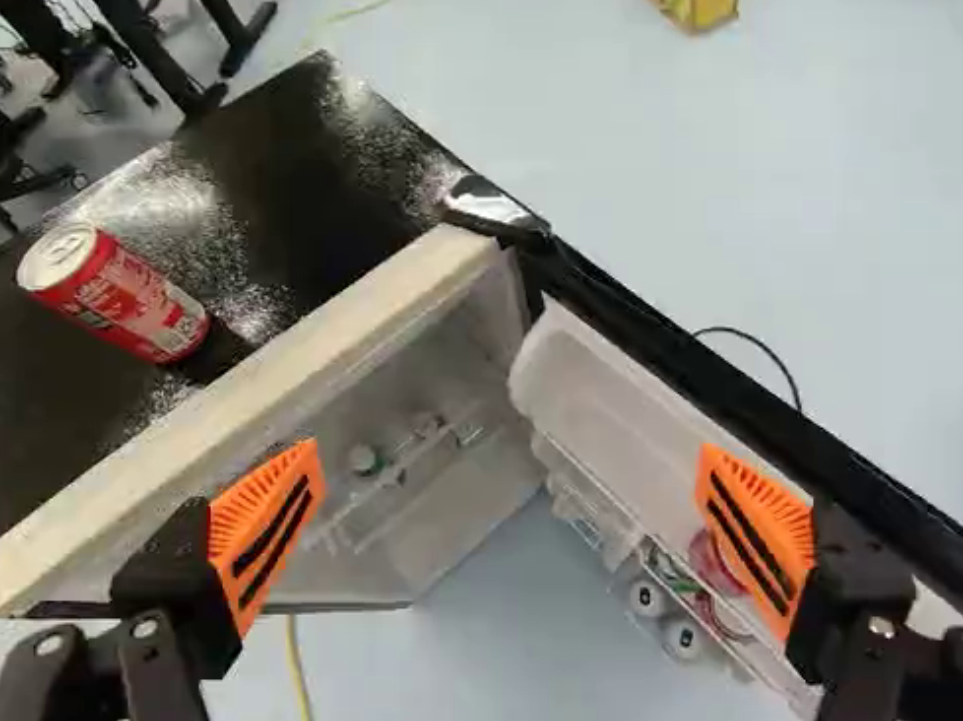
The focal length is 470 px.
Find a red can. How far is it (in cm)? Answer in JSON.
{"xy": [132, 296], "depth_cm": 31.3}
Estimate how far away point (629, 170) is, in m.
1.49
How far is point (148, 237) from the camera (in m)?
0.46
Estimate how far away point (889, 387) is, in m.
1.05
